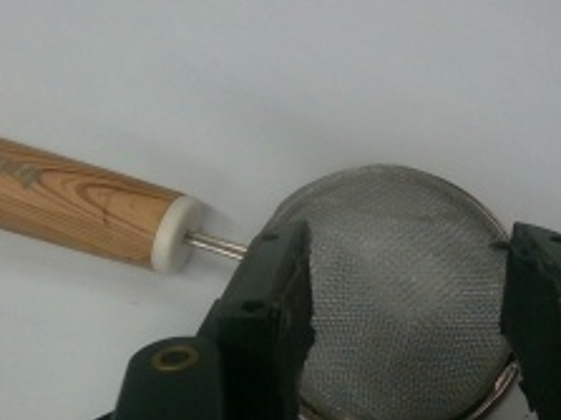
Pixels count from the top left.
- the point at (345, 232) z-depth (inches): 4.9
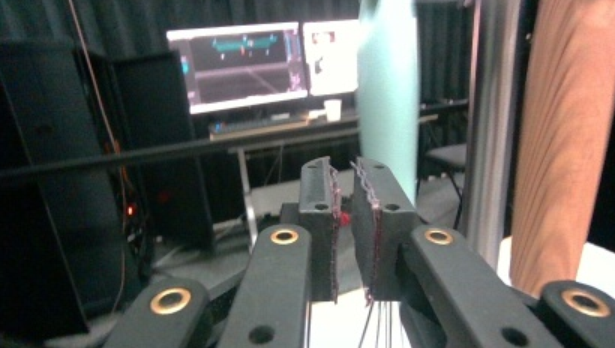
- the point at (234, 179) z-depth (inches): 78.0
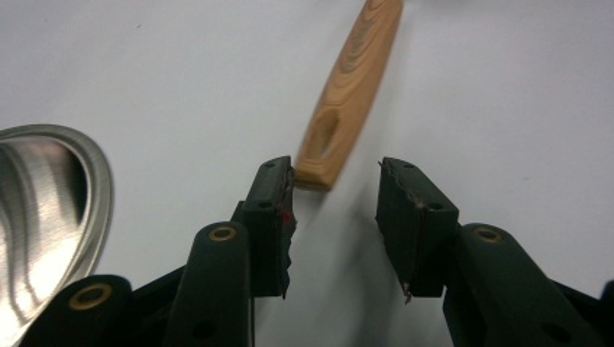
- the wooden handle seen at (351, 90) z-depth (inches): 4.7
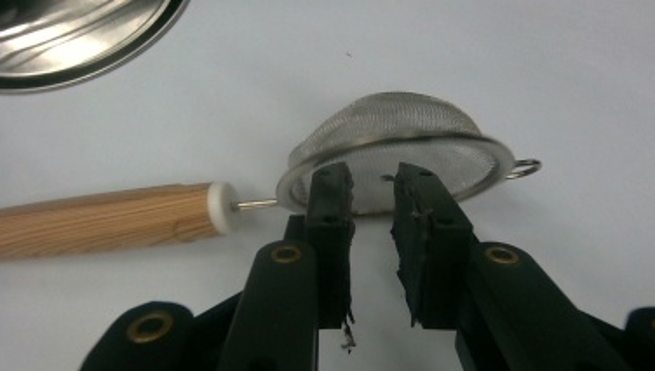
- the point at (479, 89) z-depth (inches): 6.8
